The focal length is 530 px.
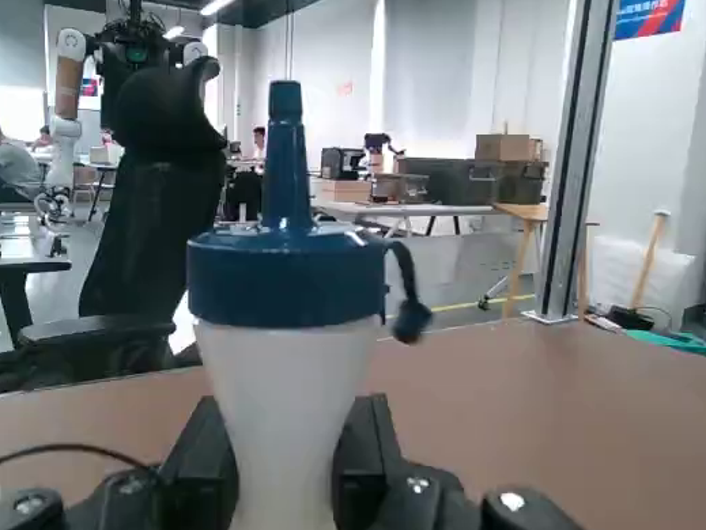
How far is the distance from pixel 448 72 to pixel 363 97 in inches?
46.33

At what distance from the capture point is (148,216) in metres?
1.095

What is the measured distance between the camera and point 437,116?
17.014 feet

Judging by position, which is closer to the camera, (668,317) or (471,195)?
(471,195)

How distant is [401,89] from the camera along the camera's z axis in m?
5.605

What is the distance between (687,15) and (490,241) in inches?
67.46

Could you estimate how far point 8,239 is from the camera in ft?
15.501

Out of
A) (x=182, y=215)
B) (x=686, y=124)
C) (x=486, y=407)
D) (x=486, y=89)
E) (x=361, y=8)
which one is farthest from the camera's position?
(x=361, y=8)

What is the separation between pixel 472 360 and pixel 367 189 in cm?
191.7

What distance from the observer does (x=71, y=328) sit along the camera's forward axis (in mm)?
815

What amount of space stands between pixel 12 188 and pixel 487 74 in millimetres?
4153

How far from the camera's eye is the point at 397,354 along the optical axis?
1.947 ft

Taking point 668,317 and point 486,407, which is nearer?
point 486,407

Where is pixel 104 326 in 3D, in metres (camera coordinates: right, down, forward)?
(-0.408, 0.101, 0.841)

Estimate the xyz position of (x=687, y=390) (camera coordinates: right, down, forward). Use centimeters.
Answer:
(33.6, 12.6, 54.5)

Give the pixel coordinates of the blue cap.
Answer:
(284, 275)

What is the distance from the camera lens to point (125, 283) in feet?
3.855

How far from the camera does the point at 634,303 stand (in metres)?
3.297
